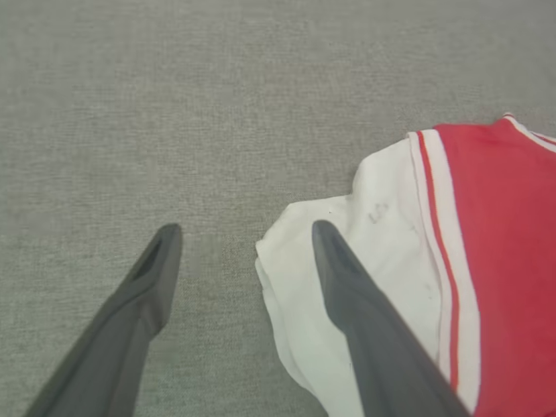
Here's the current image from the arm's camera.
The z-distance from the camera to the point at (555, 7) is 319 millimetres.
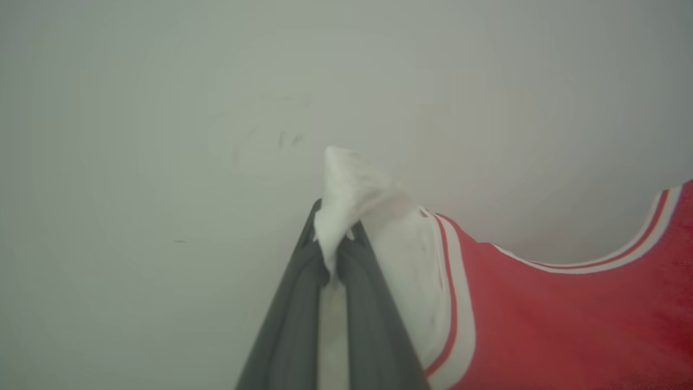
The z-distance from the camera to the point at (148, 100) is 214 millimetres.
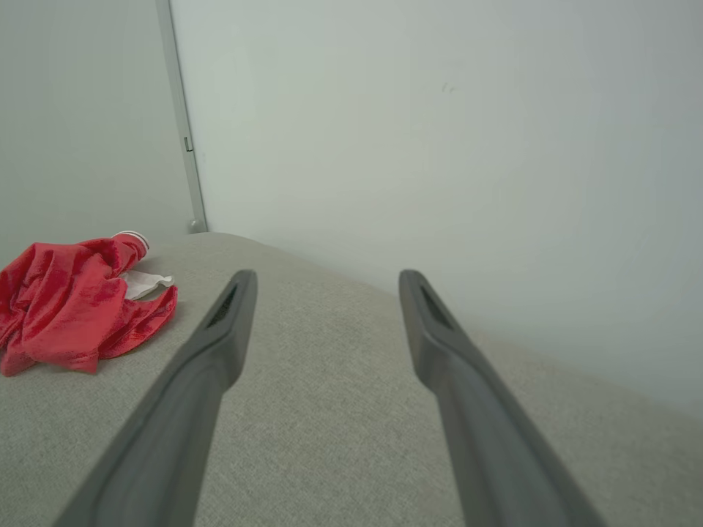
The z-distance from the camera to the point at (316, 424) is 286 millimetres.
